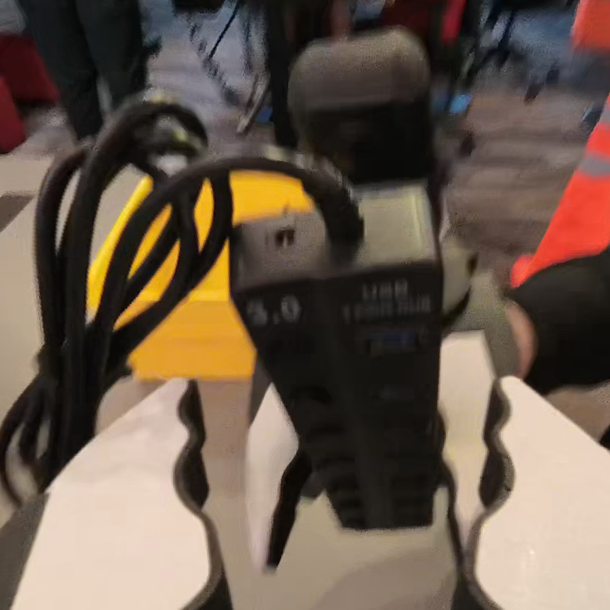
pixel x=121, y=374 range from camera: 14.4 centimeters
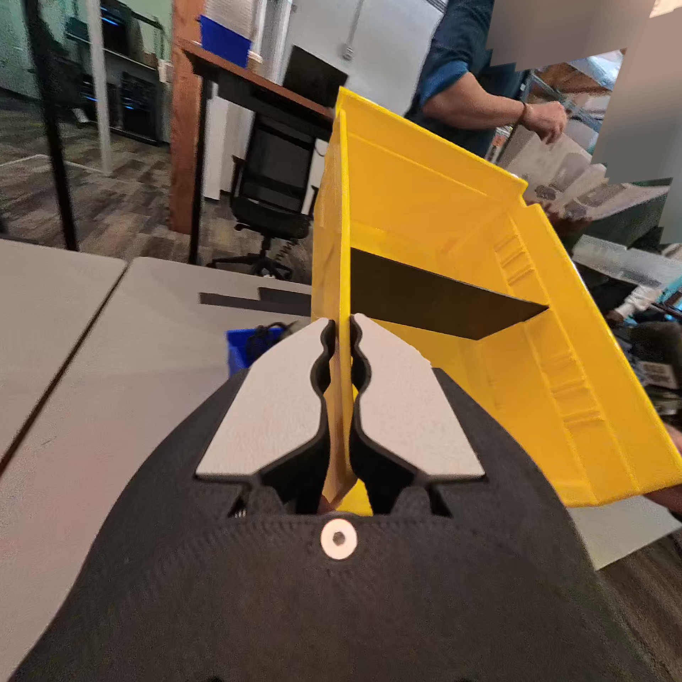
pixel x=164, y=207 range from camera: 294.1 centimeters
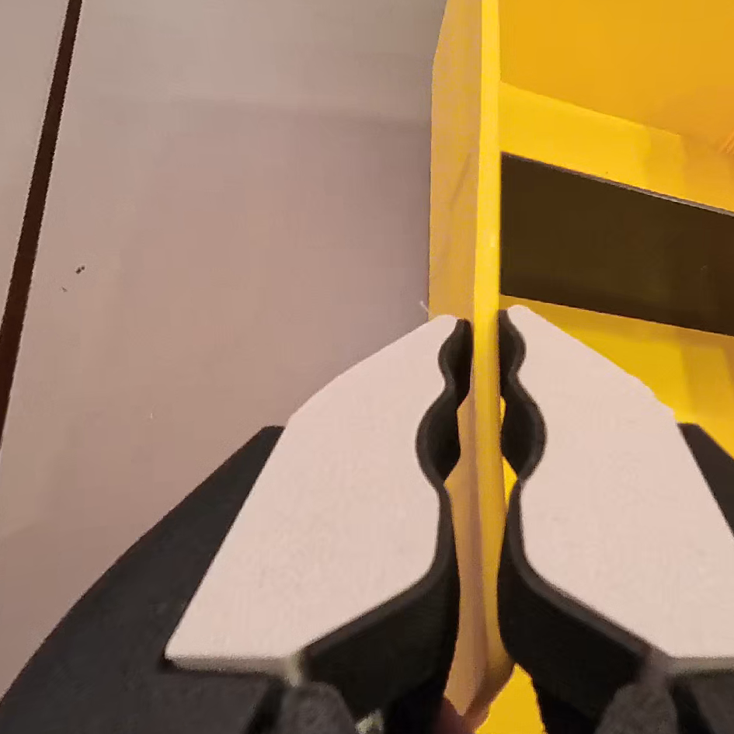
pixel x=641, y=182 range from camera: 28.5 centimeters
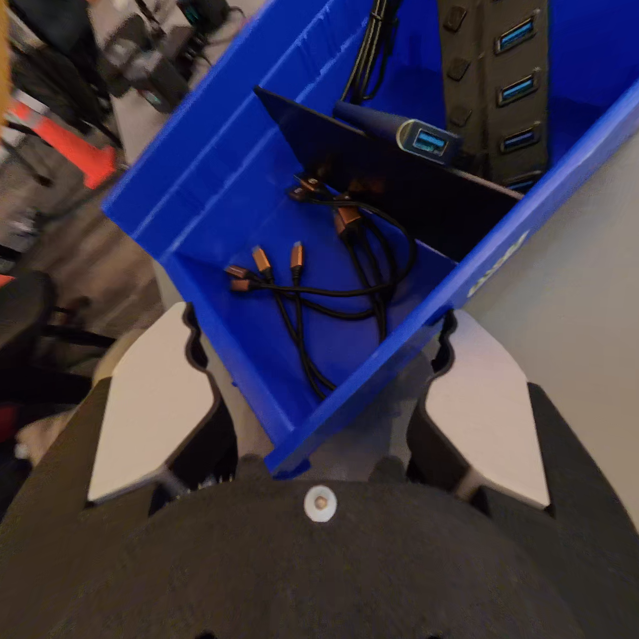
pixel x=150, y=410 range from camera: 7.0 centimeters
